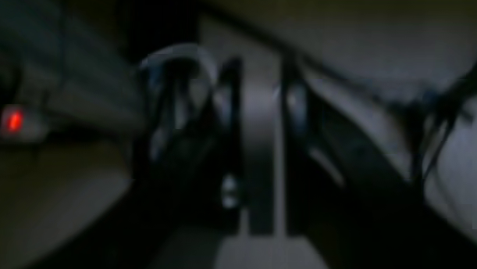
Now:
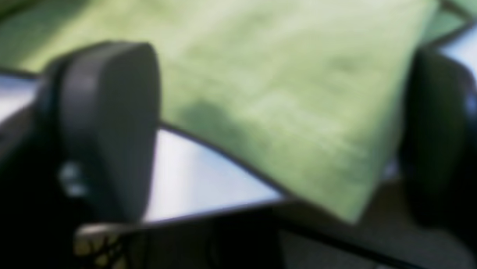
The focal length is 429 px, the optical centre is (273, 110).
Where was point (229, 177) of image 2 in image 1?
out of view
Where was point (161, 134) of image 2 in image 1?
out of view
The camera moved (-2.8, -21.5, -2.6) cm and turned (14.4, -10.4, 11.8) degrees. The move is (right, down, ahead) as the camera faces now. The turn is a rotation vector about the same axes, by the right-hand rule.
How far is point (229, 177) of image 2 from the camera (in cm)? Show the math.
Match in image 1: out of view, so can't triangulate
Depth by eye ~ 12.8 cm
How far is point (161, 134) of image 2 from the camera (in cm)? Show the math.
Match in image 1: out of view, so can't triangulate
Depth by eye ~ 13.6 cm
